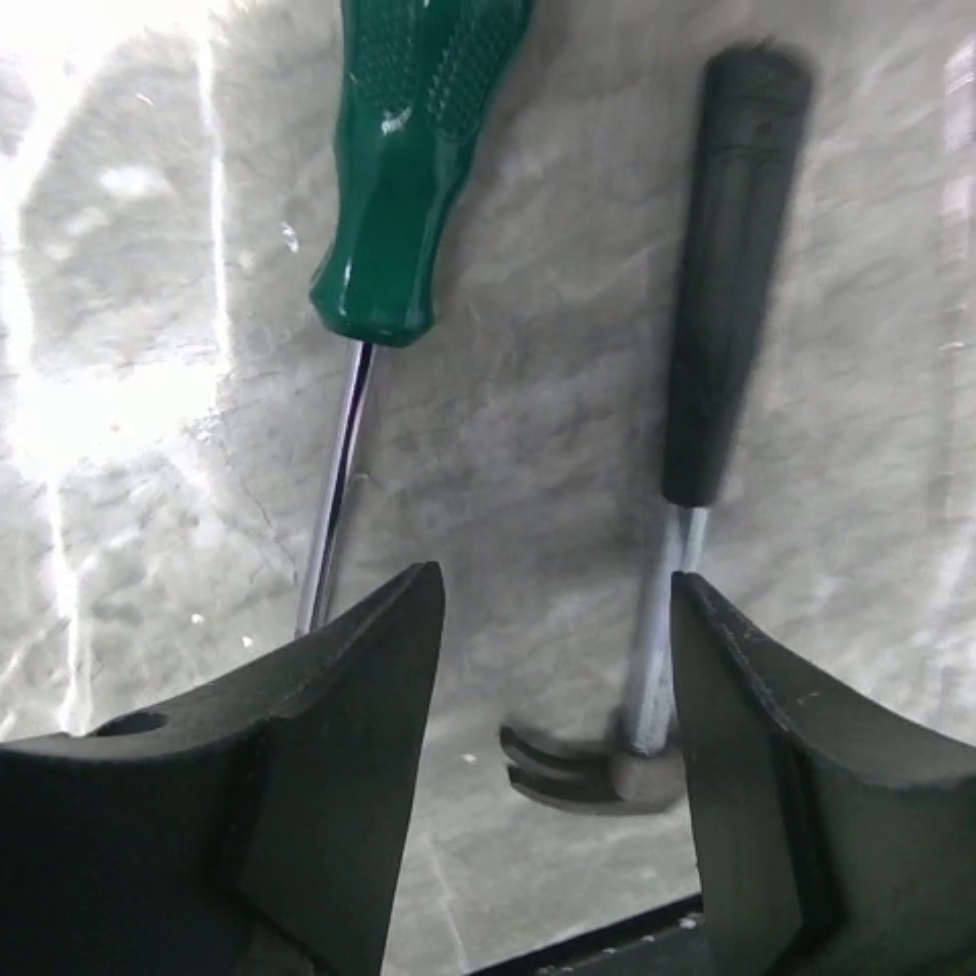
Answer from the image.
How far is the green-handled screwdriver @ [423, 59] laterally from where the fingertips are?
1.6 cm left, more or less.
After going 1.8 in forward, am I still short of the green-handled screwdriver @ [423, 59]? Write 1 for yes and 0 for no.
0
